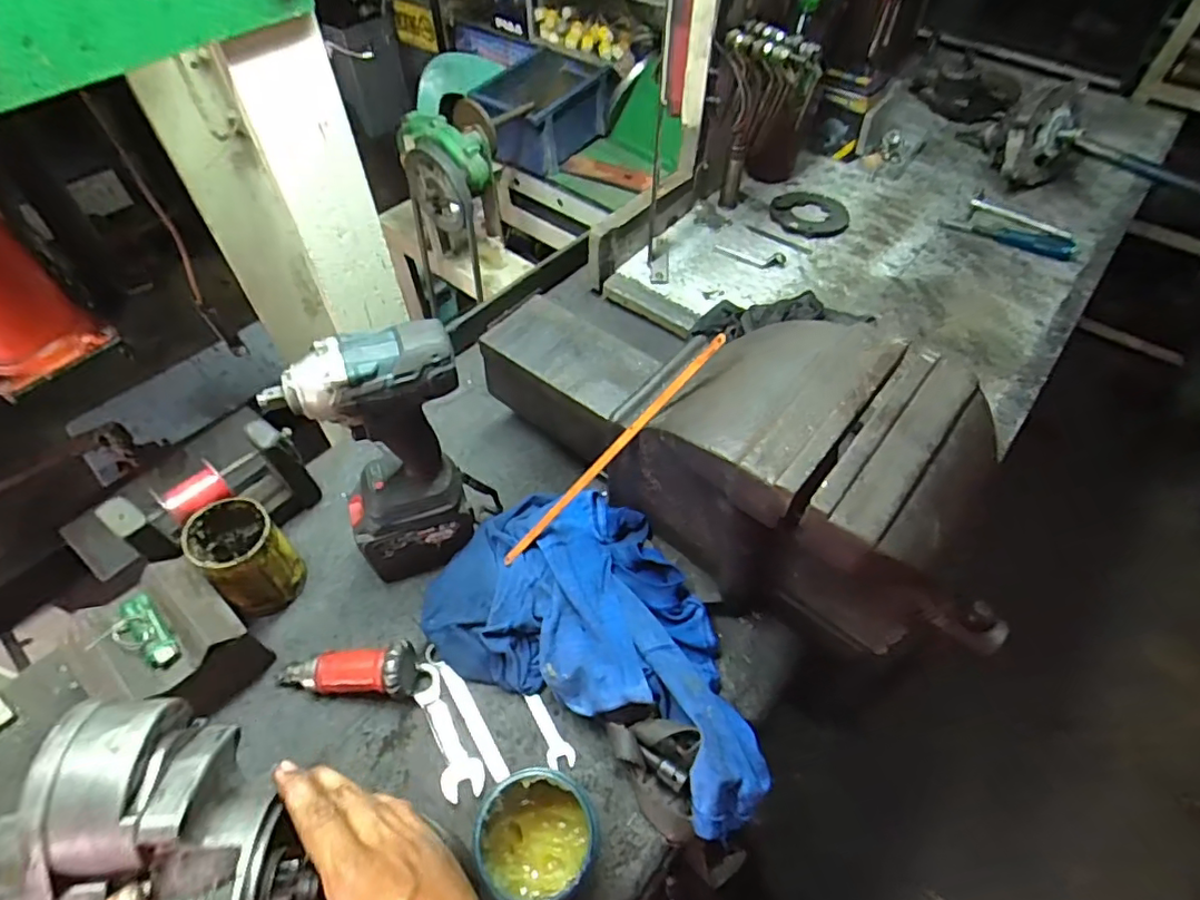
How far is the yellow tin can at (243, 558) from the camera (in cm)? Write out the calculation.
Edge pixels: (205, 507), (283, 608)
Actual size across the view ≈ 12.9 cm
Apparent size = sqrt((283 - 205)^2 + (608 - 507)^2) = 128 px
Focal length ≈ 620 px
Distance from the camera = focal length * actual size / apparent size = 620 * 12.9 / 128 = 62.5 cm
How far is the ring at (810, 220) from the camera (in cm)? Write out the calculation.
Edge pixels: (768, 208), (849, 222)
Actual size across the view ≈ 13.6 cm
Apparent size = sqrt((849 - 768)^2 + (222 - 208)^2) = 82 px
Distance from the camera = focal length * actual size / apparent size = 620 * 13.6 / 82 = 102.8 cm
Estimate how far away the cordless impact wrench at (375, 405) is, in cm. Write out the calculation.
Edge pixels: (315, 342), (460, 548)
Actual size across the view ≈ 23.6 cm
Apparent size = sqrt((460 - 315)^2 + (548 - 342)^2) = 252 px
Distance from the camera = focal length * actual size / apparent size = 620 * 23.6 / 252 = 58.1 cm
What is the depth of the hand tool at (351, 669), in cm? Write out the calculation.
Edge pixels: (278, 679), (424, 659)
Actual size across the view ≈ 14.0 cm
Apparent size = sqrt((424 - 278)^2 + (679 - 659)^2) = 147 px
Distance from the camera = focal length * actual size / apparent size = 620 * 14.0 / 147 = 59.0 cm
